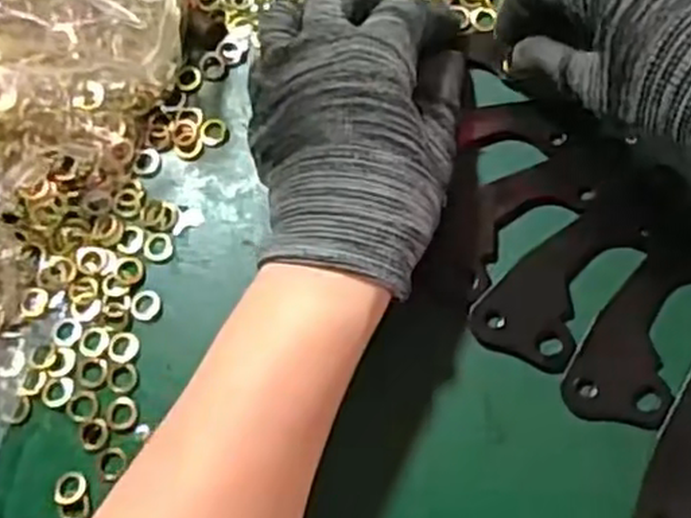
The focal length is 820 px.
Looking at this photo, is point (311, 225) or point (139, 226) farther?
point (139, 226)

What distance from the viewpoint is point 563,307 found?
1.098 ft

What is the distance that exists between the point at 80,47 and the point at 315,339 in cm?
17.3

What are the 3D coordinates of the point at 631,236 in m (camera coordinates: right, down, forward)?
(0.123, -0.010, 0.341)

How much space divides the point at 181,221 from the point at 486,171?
13.5 cm

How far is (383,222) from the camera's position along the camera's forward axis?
0.957ft

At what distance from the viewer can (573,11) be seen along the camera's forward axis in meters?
0.276

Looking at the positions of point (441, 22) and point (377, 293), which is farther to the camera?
point (441, 22)

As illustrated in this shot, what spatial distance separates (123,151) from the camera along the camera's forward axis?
1.193ft

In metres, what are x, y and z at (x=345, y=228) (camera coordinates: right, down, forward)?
(0.001, -0.012, 0.291)

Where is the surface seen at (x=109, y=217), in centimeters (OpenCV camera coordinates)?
(-10.1, -1.9, 36.4)

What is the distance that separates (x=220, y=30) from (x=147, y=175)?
76mm

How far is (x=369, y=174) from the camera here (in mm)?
294

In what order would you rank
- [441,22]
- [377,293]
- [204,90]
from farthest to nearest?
[204,90]
[441,22]
[377,293]

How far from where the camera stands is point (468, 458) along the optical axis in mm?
323

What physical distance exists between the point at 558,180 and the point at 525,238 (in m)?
0.030

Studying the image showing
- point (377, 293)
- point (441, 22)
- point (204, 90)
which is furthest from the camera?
point (204, 90)

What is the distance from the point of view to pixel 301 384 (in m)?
0.280

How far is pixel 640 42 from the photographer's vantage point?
0.258 m

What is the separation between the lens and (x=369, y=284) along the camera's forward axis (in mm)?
290

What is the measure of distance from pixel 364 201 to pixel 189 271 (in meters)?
0.101

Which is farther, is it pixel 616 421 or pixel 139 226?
pixel 139 226

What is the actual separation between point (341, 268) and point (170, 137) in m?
0.127
